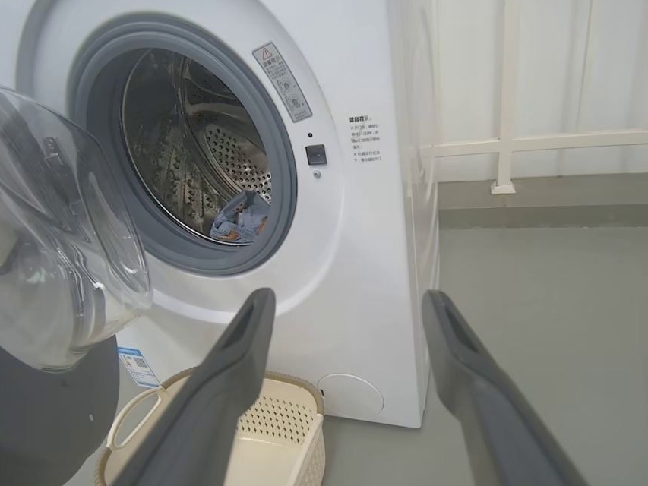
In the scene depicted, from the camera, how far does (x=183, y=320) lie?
24.27 inches

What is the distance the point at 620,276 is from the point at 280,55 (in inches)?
36.35

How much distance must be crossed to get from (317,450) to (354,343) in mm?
151

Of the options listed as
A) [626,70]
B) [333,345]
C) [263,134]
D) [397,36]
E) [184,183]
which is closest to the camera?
[397,36]

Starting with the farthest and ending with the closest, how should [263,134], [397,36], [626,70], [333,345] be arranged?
[626,70] > [333,345] > [263,134] > [397,36]

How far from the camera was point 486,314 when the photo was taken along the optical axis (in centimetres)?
82.1

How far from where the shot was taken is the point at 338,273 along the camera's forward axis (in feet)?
1.55

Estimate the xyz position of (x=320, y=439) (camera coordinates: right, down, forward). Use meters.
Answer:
(-0.006, 0.269, 0.491)

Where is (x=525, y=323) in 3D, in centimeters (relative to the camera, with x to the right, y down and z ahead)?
(42.9, 17.2, 77.3)

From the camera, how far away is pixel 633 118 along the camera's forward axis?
1058mm

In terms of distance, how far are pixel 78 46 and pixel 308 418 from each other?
58.9 centimetres

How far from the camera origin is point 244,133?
84.7 cm

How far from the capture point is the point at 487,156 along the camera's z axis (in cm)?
125.2

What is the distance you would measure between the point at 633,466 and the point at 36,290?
73.6 centimetres

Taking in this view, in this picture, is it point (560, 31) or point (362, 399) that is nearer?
point (362, 399)

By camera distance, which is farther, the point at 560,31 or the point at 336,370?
the point at 560,31

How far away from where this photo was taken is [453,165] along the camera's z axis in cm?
129.5

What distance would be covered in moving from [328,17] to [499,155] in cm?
100.4

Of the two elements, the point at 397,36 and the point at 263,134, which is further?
the point at 263,134

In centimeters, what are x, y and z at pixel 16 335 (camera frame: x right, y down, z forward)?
(-22.0, 6.6, 26.2)

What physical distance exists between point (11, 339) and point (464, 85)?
1.23 meters

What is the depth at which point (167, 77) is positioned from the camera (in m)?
0.76

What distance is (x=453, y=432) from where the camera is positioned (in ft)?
1.90
